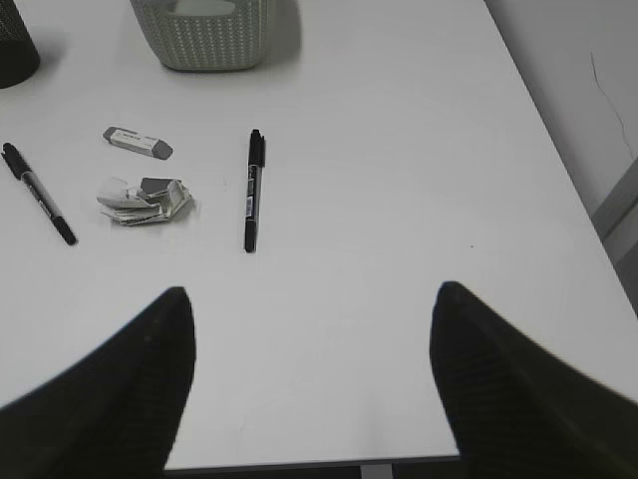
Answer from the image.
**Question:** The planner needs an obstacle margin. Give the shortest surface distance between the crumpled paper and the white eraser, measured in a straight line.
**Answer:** 5 centimeters

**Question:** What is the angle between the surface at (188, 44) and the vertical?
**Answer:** 7°

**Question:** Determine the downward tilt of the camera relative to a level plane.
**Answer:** 55°

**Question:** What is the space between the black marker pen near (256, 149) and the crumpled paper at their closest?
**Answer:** 4 centimeters

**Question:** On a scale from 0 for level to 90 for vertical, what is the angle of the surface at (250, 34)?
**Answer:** 82°

